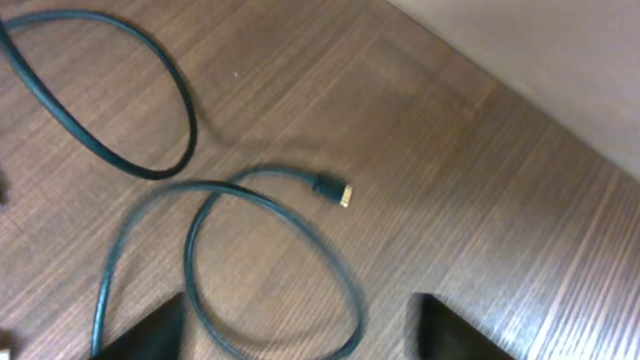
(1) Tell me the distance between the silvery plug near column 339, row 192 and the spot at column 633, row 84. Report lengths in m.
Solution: approximately 0.219 m
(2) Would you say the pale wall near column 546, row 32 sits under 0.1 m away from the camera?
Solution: nope
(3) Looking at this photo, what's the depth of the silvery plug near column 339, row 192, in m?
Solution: approximately 0.275 m
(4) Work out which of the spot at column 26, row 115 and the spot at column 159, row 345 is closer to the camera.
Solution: the spot at column 159, row 345
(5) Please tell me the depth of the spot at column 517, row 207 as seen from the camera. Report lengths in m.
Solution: approximately 0.300 m
